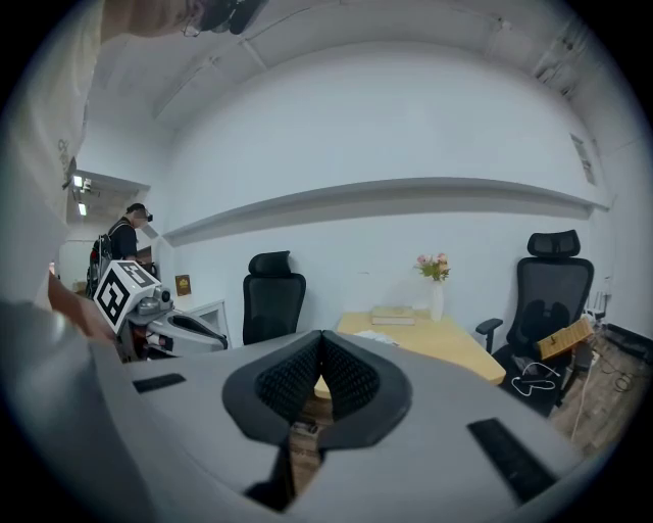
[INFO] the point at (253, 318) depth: 97.0 cm
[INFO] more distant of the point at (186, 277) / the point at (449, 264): The point at (186, 277)
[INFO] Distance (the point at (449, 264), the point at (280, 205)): 119.1 cm
